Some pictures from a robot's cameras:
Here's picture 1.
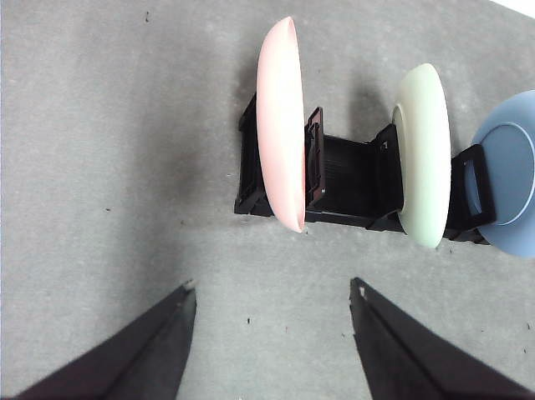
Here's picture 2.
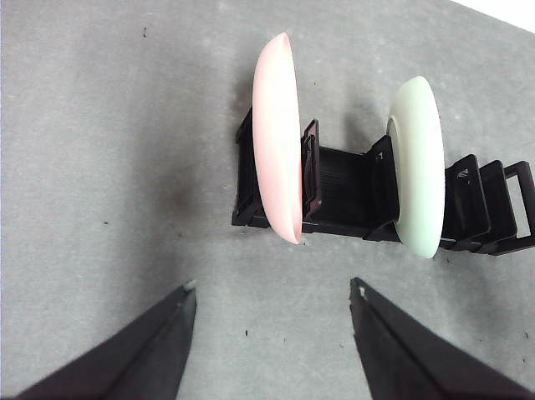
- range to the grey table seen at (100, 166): 0.399m
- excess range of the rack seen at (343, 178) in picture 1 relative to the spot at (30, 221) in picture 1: 0.129m
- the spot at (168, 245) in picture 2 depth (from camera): 0.396m
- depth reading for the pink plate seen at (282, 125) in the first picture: 0.283m
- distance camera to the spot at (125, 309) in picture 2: 0.362m
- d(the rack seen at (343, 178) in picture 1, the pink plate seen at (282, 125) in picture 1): 0.217m
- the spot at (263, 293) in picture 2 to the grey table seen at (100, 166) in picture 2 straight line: 0.219m
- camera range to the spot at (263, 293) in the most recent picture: 0.413m
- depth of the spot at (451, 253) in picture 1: 0.515m
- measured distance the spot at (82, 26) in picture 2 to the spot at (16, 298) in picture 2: 0.314m
